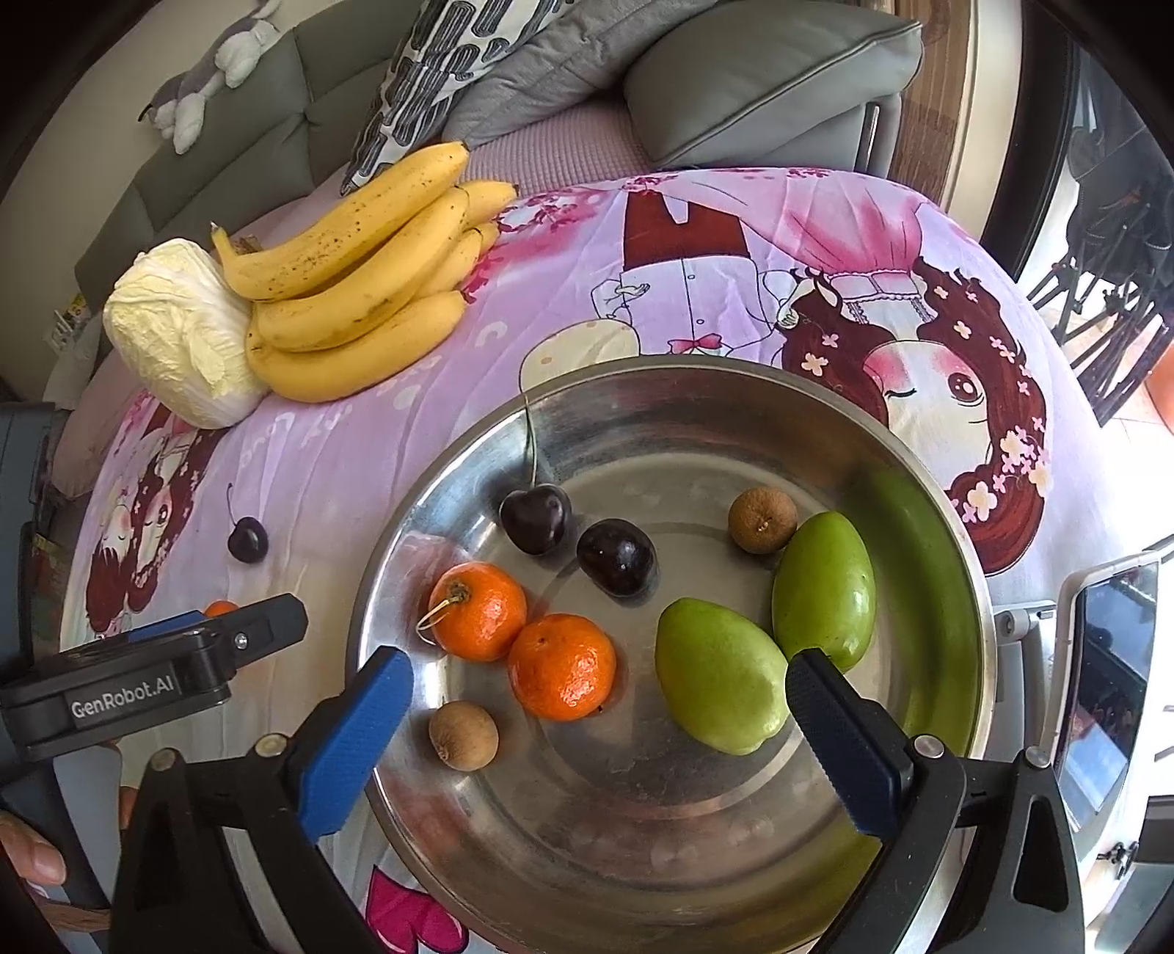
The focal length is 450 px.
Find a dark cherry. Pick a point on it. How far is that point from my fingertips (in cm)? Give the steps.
Where the fingertips would meet: pixel (599, 642), depth ≈ 12.9 cm
Dark cherry: pixel (536, 514), depth ≈ 17.3 cm
Forward = object depth − fingertip depth = 17.3 − 12.9 = 4.4 cm
Right of the fingertips ≈ -2.4 cm
Down from the fingertips ≈ -3.8 cm
Total distance = √(forward² + right² + down²) = √(4.4² + (-2.4)² + (-3.8)²) = 6.3 cm
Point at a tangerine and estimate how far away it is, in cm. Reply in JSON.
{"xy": [560, 664], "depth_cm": 13.7}
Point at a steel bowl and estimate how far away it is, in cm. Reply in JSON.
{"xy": [605, 833], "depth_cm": 13.8}
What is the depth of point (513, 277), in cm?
26.8
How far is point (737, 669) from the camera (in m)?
0.122
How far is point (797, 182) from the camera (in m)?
0.264
